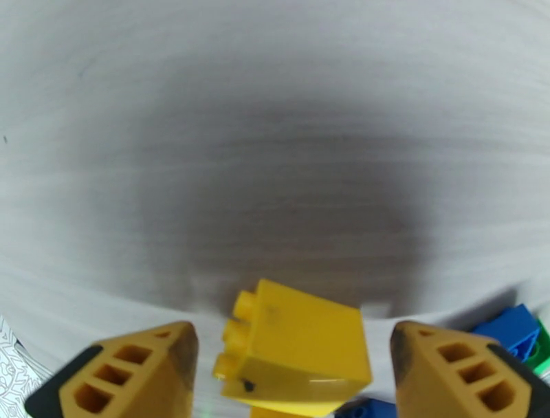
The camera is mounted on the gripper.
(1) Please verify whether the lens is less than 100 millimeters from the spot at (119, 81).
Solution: Yes
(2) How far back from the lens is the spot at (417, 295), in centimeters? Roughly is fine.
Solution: 9 centimeters or so.
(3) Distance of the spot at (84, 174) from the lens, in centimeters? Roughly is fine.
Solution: Looks like 8 centimeters.
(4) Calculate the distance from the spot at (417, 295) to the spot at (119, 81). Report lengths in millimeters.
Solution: Around 119 millimeters, point to point.
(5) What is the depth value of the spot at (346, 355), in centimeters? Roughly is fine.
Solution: It's about 7 centimeters away.
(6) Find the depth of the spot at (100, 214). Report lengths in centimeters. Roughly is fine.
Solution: The depth is 8 centimeters.
